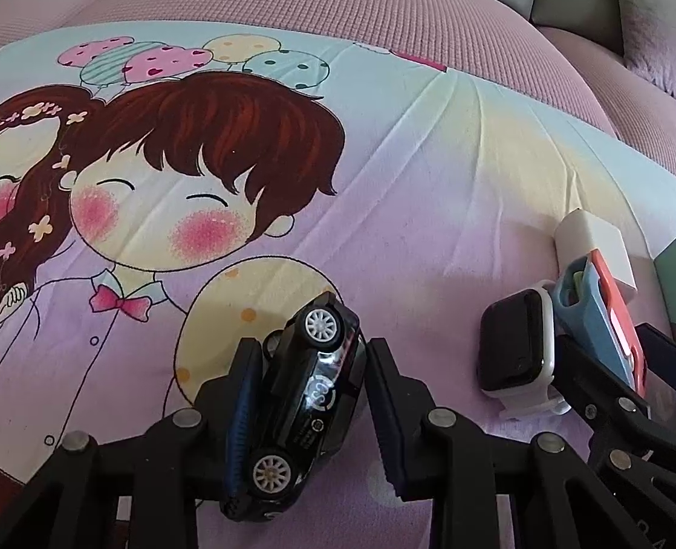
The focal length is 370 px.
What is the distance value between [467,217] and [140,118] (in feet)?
0.594

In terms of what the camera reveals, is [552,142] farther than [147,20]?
No

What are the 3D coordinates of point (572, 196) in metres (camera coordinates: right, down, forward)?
(0.153, -0.048, 0.202)

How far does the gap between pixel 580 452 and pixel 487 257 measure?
0.101 meters

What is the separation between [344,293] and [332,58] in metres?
0.190

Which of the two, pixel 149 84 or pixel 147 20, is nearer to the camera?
pixel 149 84

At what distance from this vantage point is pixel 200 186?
0.155 meters

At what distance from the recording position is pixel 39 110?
162 millimetres

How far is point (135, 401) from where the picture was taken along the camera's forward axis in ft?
0.356

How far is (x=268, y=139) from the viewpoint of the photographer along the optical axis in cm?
17.6

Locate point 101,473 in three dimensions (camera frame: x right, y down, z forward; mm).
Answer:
(-50, 45, 60)

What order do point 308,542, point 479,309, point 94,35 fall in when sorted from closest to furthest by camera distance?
point 308,542, point 479,309, point 94,35

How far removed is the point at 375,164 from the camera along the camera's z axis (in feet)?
0.590

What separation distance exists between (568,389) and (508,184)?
127 mm

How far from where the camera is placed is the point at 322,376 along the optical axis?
0.098 metres

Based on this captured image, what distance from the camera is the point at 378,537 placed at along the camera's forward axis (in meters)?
0.098

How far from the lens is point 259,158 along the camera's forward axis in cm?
16.8

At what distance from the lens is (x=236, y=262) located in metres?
0.141

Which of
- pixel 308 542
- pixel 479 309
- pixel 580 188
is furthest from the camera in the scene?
pixel 580 188

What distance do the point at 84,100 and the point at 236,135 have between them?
111mm

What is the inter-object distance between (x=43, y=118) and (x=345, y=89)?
19.5 centimetres

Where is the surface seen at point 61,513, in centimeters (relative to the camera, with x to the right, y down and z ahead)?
(-4.9, 4.6, 4.3)

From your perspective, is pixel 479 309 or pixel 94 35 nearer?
pixel 479 309
